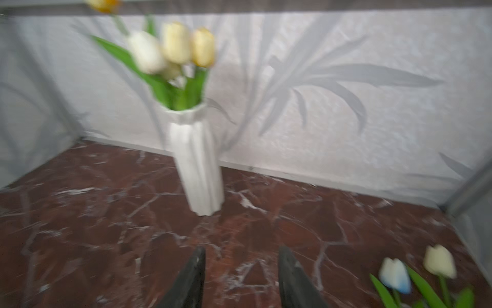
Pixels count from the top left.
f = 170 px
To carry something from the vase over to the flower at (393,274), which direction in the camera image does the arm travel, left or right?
Right
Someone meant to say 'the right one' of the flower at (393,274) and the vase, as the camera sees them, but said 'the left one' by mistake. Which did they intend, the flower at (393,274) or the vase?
The flower
